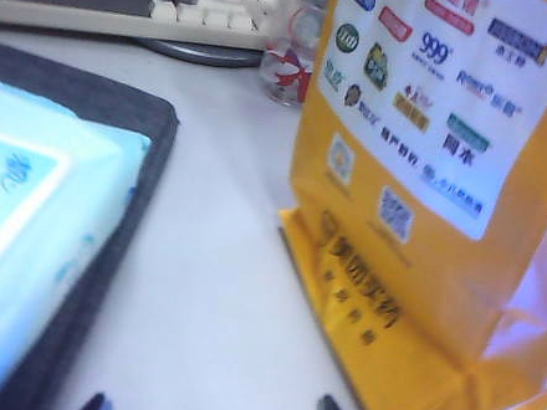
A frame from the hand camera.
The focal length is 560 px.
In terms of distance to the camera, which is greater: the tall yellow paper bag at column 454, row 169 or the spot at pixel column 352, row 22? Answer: The spot at pixel column 352, row 22
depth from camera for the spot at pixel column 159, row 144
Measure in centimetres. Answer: 35.6 cm
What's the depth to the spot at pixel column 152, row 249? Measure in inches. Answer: 12.3 in
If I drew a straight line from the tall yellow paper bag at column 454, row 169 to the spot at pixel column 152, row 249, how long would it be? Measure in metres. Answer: 0.178 m
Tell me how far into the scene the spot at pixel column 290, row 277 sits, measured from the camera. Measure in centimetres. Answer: 32.5 cm
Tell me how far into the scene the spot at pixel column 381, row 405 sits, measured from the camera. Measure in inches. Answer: 10.3 in
